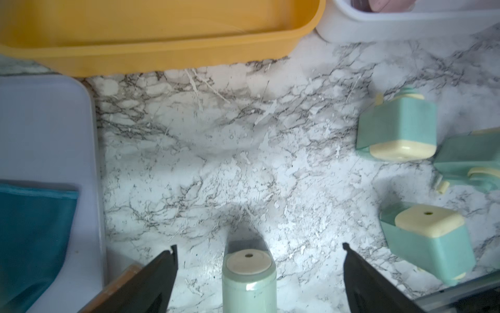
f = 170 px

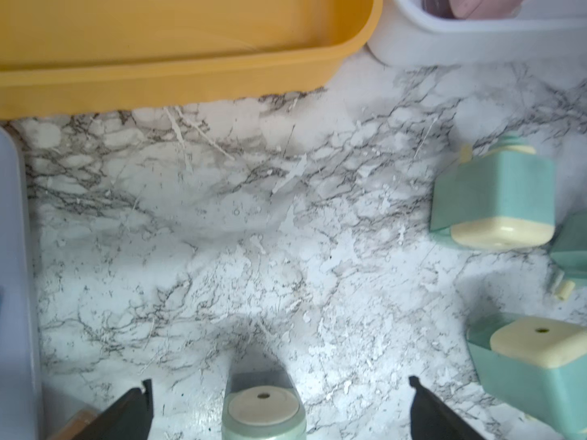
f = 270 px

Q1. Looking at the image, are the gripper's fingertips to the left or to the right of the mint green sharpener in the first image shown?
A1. Left.

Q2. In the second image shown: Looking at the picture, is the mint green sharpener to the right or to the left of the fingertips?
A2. Right.

